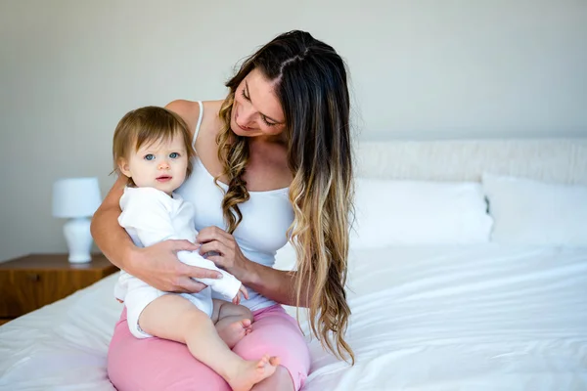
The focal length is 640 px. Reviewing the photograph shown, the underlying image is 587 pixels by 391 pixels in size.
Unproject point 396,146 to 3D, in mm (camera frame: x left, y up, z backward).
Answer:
(-533, 255, -3293)

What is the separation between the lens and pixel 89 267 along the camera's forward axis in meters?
3.18

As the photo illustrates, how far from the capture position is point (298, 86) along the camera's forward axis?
56.8 inches

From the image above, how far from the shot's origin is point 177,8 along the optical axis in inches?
140

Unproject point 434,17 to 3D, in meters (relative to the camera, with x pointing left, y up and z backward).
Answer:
(-0.75, 0.94, -3.38)

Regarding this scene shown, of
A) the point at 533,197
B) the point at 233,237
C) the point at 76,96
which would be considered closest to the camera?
the point at 233,237

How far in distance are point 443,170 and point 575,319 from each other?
4.76 feet

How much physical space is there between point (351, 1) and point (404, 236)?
1.32 m

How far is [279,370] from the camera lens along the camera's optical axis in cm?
128

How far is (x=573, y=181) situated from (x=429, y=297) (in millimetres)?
1363

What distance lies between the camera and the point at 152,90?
143 inches

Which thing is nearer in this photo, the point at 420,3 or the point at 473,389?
the point at 473,389

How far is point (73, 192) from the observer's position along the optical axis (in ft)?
10.5

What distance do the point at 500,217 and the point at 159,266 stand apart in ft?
6.75

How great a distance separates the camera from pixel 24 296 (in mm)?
3172

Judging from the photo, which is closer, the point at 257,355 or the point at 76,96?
the point at 257,355

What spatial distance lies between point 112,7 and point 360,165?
1672mm

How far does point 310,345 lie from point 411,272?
86cm

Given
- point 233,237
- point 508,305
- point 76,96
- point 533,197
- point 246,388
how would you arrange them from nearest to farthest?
point 246,388 < point 233,237 < point 508,305 < point 533,197 < point 76,96

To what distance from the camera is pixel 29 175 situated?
375 centimetres

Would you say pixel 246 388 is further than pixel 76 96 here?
No

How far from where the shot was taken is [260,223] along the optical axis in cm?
163

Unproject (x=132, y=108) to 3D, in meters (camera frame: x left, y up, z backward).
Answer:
(0.92, 0.50, -3.65)
